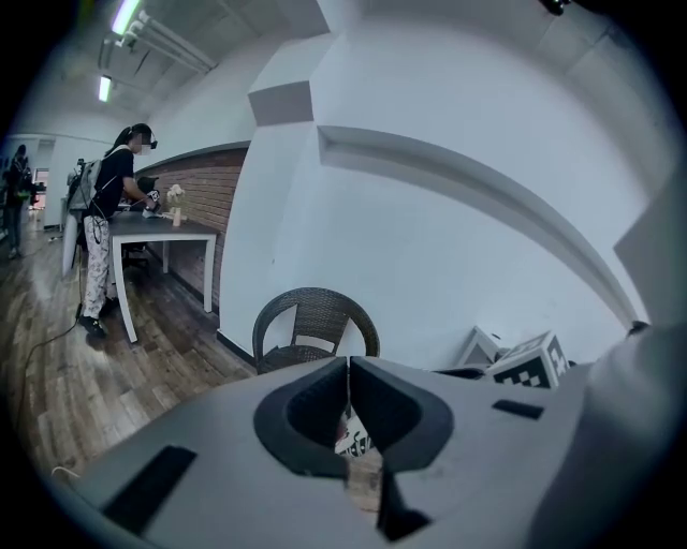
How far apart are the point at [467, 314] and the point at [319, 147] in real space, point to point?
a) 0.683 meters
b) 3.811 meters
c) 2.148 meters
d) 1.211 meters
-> d
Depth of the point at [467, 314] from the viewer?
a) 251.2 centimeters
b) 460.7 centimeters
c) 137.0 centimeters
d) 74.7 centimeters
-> d
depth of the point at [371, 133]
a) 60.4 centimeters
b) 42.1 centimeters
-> a
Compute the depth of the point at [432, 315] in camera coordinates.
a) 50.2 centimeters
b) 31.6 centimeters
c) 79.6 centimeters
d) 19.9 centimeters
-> c
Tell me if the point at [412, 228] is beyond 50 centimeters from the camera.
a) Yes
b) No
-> a
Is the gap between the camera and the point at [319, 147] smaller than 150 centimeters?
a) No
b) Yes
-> b
